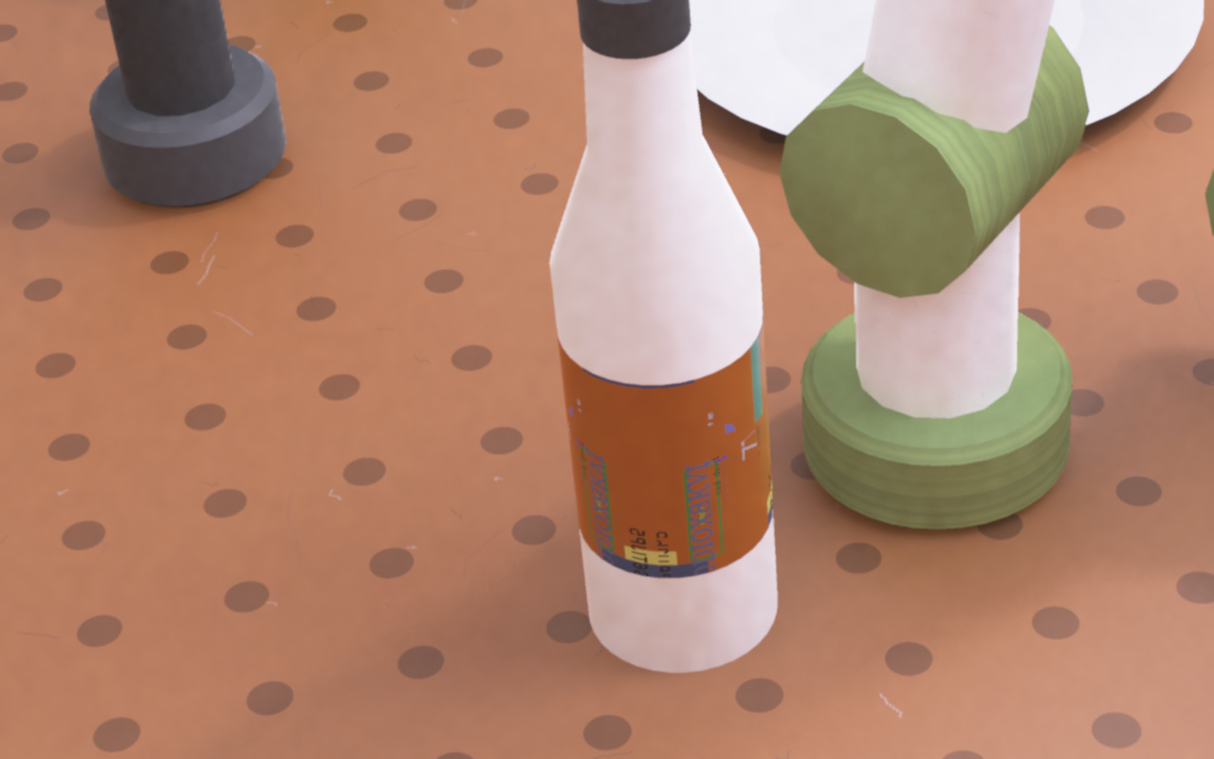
What's farther from the viewpoint: the point at (x=1069, y=467) or the bottle at (x=662, y=359)?
The point at (x=1069, y=467).
what is distance of the point at (x=395, y=506) to the camera
No need to be exact. Say it as you would aloud.
Ninety-two centimetres.
What's the camera's distance to the point at (x=740, y=489)? No need to be exact. Say it as you would aloud.
Eighty-one centimetres.
Not the pixel distance, the real one: how far is the bottle at (x=662, y=359) from the point at (x=524, y=469)? No need to be exact. Say it as you would aloud.
Seventeen centimetres.
